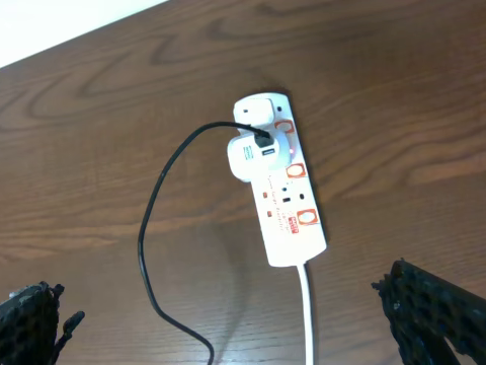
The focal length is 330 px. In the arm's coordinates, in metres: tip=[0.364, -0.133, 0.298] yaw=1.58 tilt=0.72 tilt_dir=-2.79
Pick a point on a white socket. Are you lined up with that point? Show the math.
White socket: pixel (282, 193)
Spot straight below the gripper: (285, 272)
Error right in the image ≈ 0.004 m
Error up in the image ≈ 0.088 m
Image right, in the arm's axes = (cos(yaw), sin(yaw)) = (cos(1.58), sin(1.58)) = (-0.009, 1.000)
Image up, in the arm's axes = (-sin(yaw), cos(yaw)) = (-1.000, -0.009)
Move = error right * image right + error up * image up = 0.004 * (-0.009, 1.000) + 0.088 * (-1.000, -0.009) = (-0.088, 0.003) m
New position = tip + move = (0.364, -0.133) + (-0.088, 0.003) = (0.276, -0.130) m
Length of the move = sqrt((-0.088)^2 + 0.003^2) = 0.088 m
Lined up (within 0.02 m)? 0.088 >= 0.02, so no
